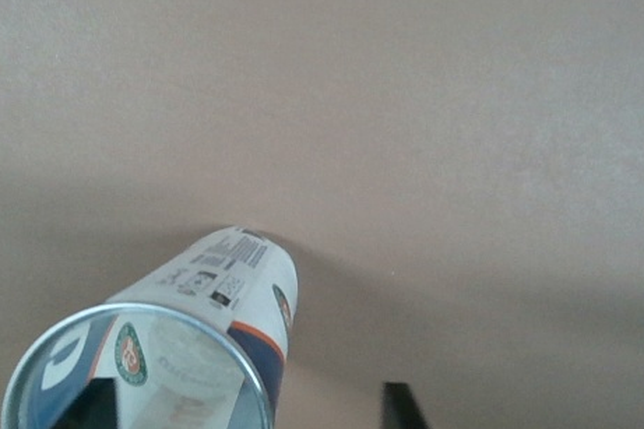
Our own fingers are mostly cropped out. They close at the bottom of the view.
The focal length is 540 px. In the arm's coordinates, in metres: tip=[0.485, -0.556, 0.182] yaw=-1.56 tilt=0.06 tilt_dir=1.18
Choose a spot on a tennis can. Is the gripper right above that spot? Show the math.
Tennis can: pixel (229, 292)
Going straight down, the gripper lands at: (249, 420)
Error right in the picture ≈ -0.011 m
Error up in the picture ≈ 0.032 m
Picture right, in the arm's axes = (cos(yaw), sin(yaw)) = (cos(-1.56), sin(-1.56)) = (0.011, -1.000)
Picture up, in the arm's axes = (-sin(yaw), cos(yaw)) = (1.000, 0.011)
Move = error right · picture right + error up · picture up = -0.011 · (0.011, -1.000) + 0.032 · (1.000, 0.011) = (0.032, 0.011) m
Target = tip + move = (0.485, -0.556) + (0.032, 0.011) = (0.517, -0.545) m
Length of the move = √(0.032² + 0.011²) = 0.034 m
Lined up (within 0.02 m)? 0.034 ≥ 0.02, so no
